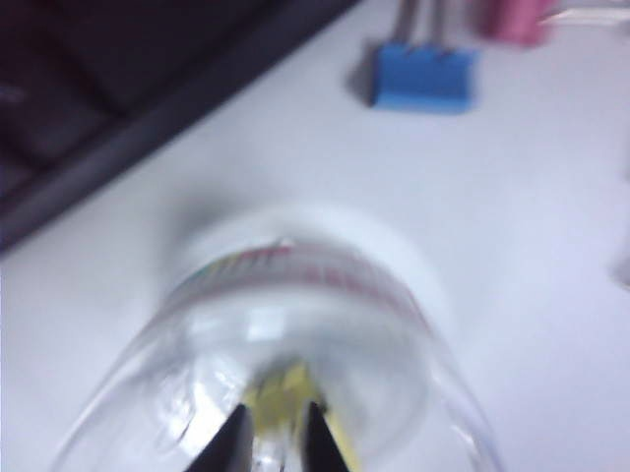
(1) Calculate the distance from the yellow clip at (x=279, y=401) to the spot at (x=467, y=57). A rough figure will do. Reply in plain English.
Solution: 0.12 metres
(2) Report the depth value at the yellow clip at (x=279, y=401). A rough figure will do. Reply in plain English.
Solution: Maybe 0.15 metres.
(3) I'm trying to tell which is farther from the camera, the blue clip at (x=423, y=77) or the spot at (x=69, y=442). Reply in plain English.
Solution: The spot at (x=69, y=442) lies farther out.
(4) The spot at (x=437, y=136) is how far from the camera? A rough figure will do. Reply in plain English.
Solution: It's about 0.13 metres away.
